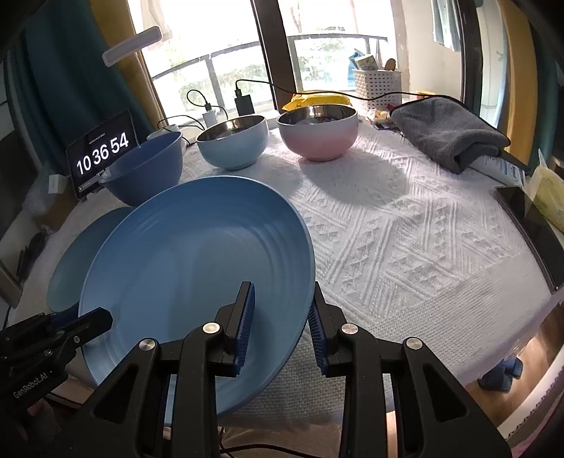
Out of the tablecloth located at 405,247 and the pink bowl located at 317,136, which is closer in?

The tablecloth

Which one is deeper in the image, pixel 418,124 or the towel located at 448,136?

Pixel 418,124

Camera-to-pixel 247,174 range? No need to be exact.

About 32 centimetres

Between pixel 132,89 and pixel 377,187, which is at greater depth?

Pixel 132,89

Give the depth of pixel 157,210 relative to the camera. No need to be exact.

About 19 centimetres

Which of the two, pixel 374,303 or pixel 234,239, is further from the camera?

Pixel 234,239

